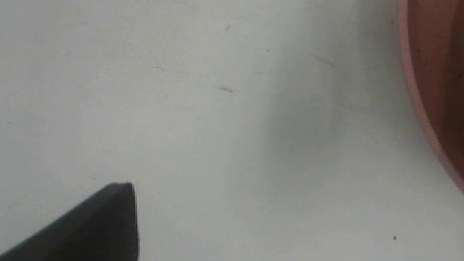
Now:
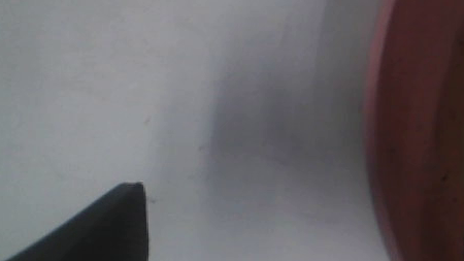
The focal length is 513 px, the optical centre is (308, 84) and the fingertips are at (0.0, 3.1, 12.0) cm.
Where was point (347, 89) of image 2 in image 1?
[384, 6]
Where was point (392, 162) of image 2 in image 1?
[420, 60]
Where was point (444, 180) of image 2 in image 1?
[460, 77]
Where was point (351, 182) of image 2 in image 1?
[387, 80]
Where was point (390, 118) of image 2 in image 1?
[418, 24]
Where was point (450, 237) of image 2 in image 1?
out of view
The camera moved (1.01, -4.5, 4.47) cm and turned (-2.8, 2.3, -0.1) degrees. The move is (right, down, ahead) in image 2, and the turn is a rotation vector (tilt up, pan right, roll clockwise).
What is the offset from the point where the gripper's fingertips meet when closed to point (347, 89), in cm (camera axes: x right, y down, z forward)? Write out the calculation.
Match in image 1: (384, 6)
Lens distortion: small
Without the rotation = (384, 6) rotated by (2.8, -2.3, 0.1) degrees = (364, -19)
Shift in y = -19 - 89 = -108 px
Pixels from centre = -19 - 84 = -103 px
Depth = (focal length * move down - pixels from centre * move ahead) / shift = (513 * (-4.5) - (-103) * 4.47) / (-108) = (-2308.5 - (-460.41)) / (-108) = -1848.09 / (-108) = 17.1 cm
Right of the camera = (x - centre x) * depth / focal length = (347 - 308) * 17.1 / 513 = 1.3 cm
Down from the camera = (y - centre y) * depth / focal length = (89 - 84) * 17.1 / 513 = 0.2 cm
From the fingertips = (right, down, depth) - fingertips = (1.3, 0.2, 17.1) - (0.0, 3.1, 12.0) = (1.3, -2.9, 5.1) cm
Is that point where the fingertips would close? no
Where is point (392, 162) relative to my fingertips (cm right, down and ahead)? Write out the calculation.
Match in image 1: (420, 60)
Lens distortion: small
Without the rotation = (420, 60) rotated by (2.8, -2.3, 0.1) degrees = (399, 35)
Shift in y = 35 - 162 = -127 px
Pixels from centre = 35 - 84 = -49 px
Depth = (focal length * move down - pixels from centre * move ahead) / shift = (513 * (-4.5) - (-49) * 4.47) / (-127) = (-2308.5 - (-219.03)) / (-127) = -2089.47 / (-127) = 16.5 cm
Right of the camera = (x - centre x) * depth / focal length = (392 - 308) * 16.5 / 513 = 2.7 cm
Down from the camera = (y - centre y) * depth / focal length = (162 - 84) * 16.5 / 513 = 2.5 cm
From the fingertips = (right, down, depth) - fingertips = (2.7, 2.5, 16.5) - (0.0, 3.1, 12.0) = (2.7, -0.6, 4.5) cm
Is that point where the fingertips would close? no
